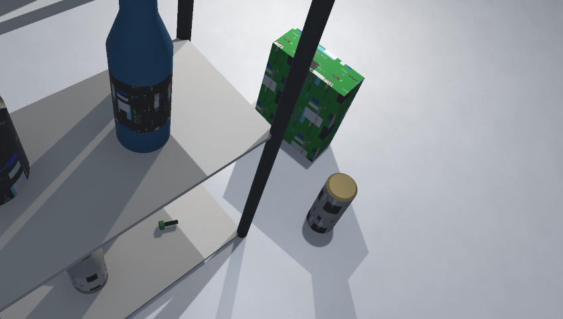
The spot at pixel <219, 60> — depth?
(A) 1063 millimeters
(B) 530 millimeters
A
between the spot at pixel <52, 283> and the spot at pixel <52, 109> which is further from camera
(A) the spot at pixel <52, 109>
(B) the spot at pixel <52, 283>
B
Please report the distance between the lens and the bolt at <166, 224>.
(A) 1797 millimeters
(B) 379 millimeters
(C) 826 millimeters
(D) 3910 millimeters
C
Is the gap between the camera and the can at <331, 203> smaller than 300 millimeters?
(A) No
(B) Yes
A
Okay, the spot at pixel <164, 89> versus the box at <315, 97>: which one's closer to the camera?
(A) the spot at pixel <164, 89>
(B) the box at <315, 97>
A
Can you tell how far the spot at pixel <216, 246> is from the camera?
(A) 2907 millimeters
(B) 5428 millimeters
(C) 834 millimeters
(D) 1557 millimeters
C
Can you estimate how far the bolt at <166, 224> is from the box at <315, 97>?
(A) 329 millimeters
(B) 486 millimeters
A
